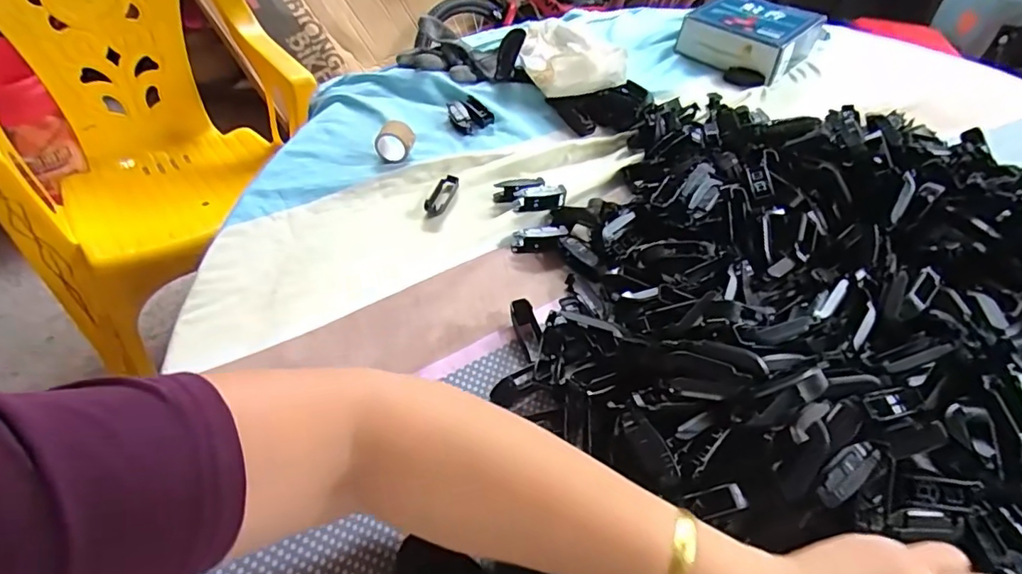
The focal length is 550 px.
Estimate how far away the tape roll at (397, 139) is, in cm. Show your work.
Opposite edges: (393, 120), (393, 163)
True span ≈ 4.3 cm
Apparent span = 163 - 120 = 43 px
Distance = focal length × true span / apparent span = 550 × 4.3 / 43 = 55.0 cm
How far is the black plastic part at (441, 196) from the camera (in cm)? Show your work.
Opposite edges: (456, 177), (426, 217)
True span ≈ 4.7 cm
Apparent span = √((456 - 426)² + (217 - 177)²) = 50 px
Distance = focal length × true span / apparent span = 550 × 4.7 / 50 = 51.7 cm
